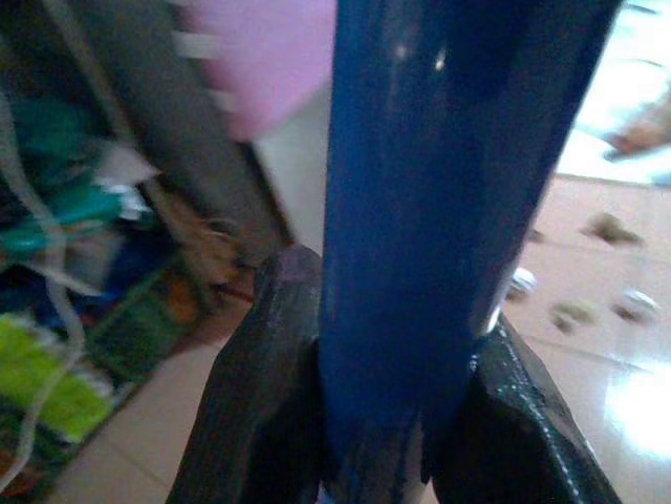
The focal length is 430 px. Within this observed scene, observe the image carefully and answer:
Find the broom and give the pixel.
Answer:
(430, 210)

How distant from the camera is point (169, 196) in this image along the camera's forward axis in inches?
37.03

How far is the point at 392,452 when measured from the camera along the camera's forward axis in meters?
0.06

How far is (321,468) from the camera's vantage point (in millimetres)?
65

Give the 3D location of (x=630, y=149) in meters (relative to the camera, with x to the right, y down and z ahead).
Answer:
(0.772, -0.253, 1.087)

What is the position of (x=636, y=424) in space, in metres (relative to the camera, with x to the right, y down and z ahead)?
(0.490, 0.289, 0.676)

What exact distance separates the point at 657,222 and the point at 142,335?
1148mm

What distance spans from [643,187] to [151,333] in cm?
118.3

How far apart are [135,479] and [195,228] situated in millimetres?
523

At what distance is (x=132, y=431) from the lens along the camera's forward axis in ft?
2.93

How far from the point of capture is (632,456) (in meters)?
0.65

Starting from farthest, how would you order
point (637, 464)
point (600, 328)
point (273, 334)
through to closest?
1. point (600, 328)
2. point (637, 464)
3. point (273, 334)

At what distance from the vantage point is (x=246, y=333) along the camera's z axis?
64 millimetres

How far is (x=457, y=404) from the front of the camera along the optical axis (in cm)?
6.0

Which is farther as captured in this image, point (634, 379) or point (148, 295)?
point (148, 295)

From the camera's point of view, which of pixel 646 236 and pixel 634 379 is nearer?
pixel 634 379

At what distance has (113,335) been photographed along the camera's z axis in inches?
32.86

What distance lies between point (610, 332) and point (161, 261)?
0.90 meters
